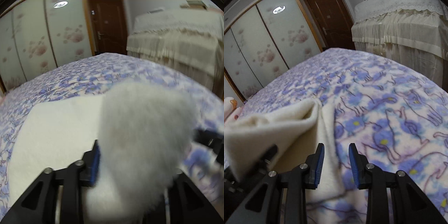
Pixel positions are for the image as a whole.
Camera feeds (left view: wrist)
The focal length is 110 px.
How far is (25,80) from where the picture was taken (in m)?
1.50

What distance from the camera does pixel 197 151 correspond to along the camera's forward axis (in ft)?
0.46

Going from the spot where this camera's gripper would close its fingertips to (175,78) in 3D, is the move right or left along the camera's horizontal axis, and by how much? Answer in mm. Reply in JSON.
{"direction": "right", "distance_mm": 243}

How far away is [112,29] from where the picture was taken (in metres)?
2.08

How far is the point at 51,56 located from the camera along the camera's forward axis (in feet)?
4.98

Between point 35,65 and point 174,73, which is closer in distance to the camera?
point 174,73

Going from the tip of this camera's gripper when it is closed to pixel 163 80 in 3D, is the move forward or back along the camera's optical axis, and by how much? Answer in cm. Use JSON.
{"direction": "forward", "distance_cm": 21.7}

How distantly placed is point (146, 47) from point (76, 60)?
1290 millimetres

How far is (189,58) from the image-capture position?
669mm

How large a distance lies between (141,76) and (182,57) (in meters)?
0.73

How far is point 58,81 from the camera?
21.29 inches

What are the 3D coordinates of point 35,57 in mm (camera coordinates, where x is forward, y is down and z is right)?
(1380, -1024, -1400)

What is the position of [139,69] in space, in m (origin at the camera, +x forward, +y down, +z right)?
(0.447, -0.194, 0.126)

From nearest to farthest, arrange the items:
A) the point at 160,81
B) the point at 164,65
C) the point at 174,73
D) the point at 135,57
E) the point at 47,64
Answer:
1. the point at 160,81
2. the point at 174,73
3. the point at 164,65
4. the point at 135,57
5. the point at 47,64

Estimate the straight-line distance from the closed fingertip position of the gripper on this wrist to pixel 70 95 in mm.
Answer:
276

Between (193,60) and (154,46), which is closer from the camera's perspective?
(193,60)

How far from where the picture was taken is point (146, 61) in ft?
1.78

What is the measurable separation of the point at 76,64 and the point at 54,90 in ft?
1.72

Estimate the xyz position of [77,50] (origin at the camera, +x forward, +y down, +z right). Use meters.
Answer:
(1.668, -1.146, -0.628)

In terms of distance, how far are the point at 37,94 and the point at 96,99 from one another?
420 mm

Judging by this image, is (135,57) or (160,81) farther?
(135,57)

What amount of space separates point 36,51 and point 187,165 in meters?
2.26

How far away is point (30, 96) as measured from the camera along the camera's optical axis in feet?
1.57

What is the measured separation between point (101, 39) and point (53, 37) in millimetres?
1247

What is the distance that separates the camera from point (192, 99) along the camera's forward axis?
0.783 ft

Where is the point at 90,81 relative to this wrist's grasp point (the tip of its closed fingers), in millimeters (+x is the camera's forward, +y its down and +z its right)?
(289, -165, -88)

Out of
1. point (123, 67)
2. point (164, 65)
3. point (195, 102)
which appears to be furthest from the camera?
point (164, 65)
